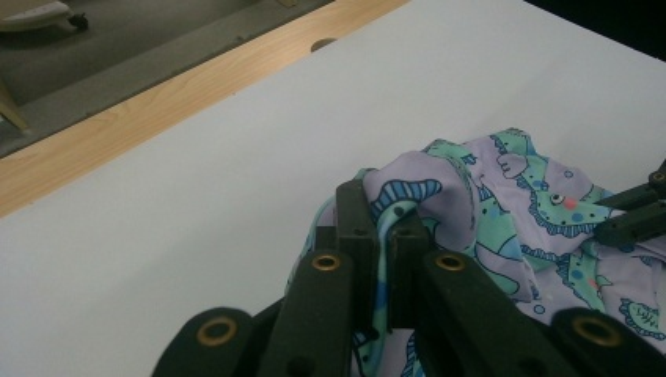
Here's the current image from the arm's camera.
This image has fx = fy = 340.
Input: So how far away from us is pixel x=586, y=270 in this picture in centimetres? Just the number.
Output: 23.5
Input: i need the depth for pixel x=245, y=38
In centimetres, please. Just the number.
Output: 143.8
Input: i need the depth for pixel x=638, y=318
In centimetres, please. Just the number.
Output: 21.6
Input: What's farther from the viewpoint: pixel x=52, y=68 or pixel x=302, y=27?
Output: pixel x=52, y=68
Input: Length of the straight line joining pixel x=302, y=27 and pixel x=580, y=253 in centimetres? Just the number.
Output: 40.7
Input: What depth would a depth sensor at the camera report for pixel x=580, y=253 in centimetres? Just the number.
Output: 24.2
